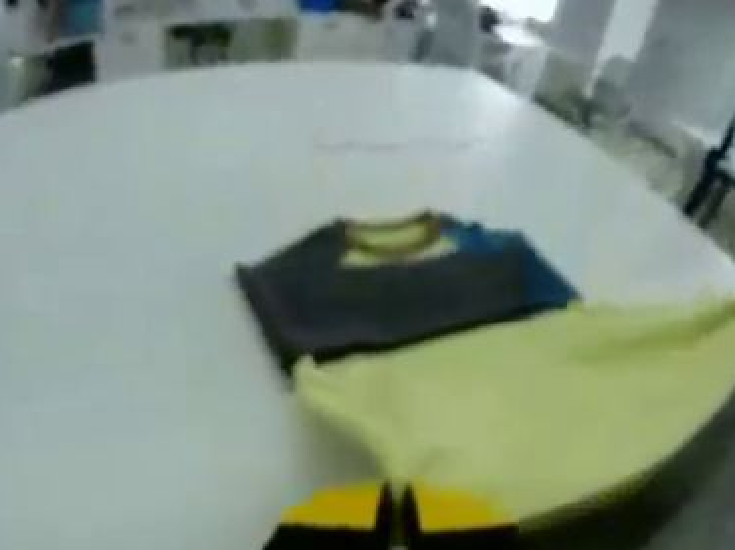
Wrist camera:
Q1. How far is the spot at pixel [714, 272] from me, looking through this camera, in centimeters?
A1. 59.0 cm

Q2. How far is the spot at pixel [341, 88] from me, looking through this camera, in centimeters?
A2. 93.8 cm

Q3. How far is the spot at pixel [129, 299] from me, looking through this camera, in centimeters?
A3. 37.6 cm

Q4. How far is the spot at pixel [236, 501] from me, looking through this camera, in centimeters?
A4. 25.2 cm

